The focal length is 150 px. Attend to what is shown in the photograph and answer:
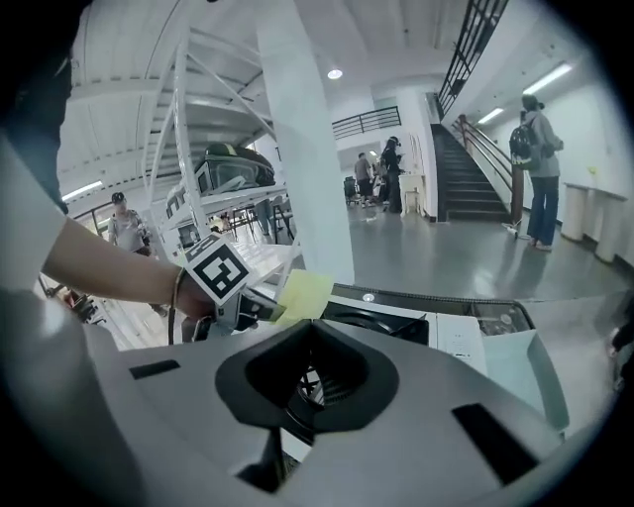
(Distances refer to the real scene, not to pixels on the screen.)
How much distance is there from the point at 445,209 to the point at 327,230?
7.306ft

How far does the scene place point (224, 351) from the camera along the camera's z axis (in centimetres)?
5.5

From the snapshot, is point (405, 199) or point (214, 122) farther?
point (405, 199)

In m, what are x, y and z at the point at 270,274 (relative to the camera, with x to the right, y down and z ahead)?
(-0.226, 0.142, 0.757)

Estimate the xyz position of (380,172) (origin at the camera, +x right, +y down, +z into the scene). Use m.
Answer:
(1.448, -1.627, 2.879)

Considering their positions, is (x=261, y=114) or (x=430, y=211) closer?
(x=261, y=114)

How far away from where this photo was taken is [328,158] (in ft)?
2.308

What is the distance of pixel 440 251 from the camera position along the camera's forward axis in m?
1.347

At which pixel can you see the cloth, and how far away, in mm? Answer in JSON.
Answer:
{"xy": [304, 294], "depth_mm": 260}

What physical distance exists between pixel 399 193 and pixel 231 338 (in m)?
3.358

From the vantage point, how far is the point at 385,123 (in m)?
4.080

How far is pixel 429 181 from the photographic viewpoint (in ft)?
6.028

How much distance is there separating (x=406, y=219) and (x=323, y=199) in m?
2.348

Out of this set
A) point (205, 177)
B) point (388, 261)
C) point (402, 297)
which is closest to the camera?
point (402, 297)

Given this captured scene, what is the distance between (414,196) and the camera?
2459mm

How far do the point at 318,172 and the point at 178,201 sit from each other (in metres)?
0.943

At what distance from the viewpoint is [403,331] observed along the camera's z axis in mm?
184

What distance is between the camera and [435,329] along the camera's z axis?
0.172 metres

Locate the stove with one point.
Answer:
(466, 343)
